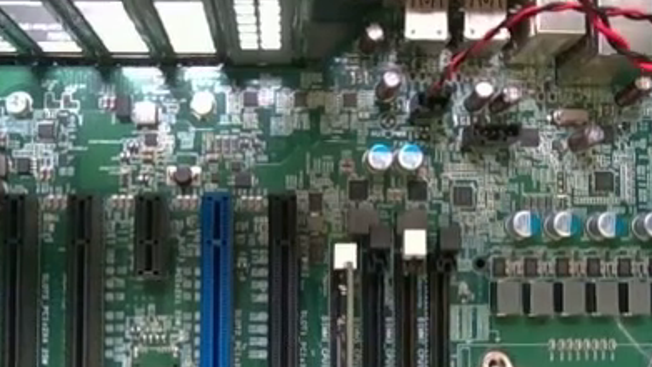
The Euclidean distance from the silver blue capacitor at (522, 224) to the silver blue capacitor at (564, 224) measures 1.3 cm.
